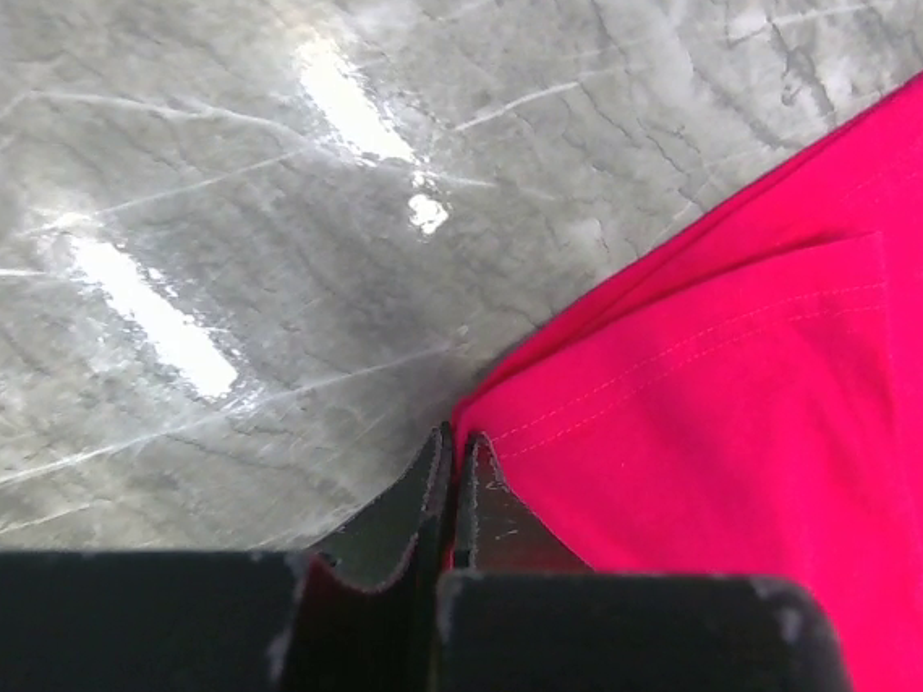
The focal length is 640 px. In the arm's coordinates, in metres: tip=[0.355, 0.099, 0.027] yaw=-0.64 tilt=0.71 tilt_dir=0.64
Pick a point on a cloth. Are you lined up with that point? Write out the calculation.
Cloth: pixel (776, 399)
Where the gripper would land if lowered straight down: (451, 426)
Offset right in the picture: about 0.089 m
Offset up in the picture: about 0.005 m
Picture right, in the arm's axes = (cos(yaw), sin(yaw)) = (cos(-0.64), sin(-0.64)) = (0.802, -0.597)
Picture up, in the arm's axes = (-sin(yaw), cos(yaw)) = (0.597, 0.802)
Move = offset right * picture right + offset up * picture up = 0.089 * (0.802, -0.597) + 0.005 * (0.597, 0.802) = (0.074, -0.049) m
New position = tip + move = (0.355, 0.099) + (0.074, -0.049) = (0.429, 0.050) m
Distance to move = sqrt(0.074^2 + (-0.049)^2) = 0.089 m
Lined up (within 0.02 m)? 0.089 >= 0.02, so no
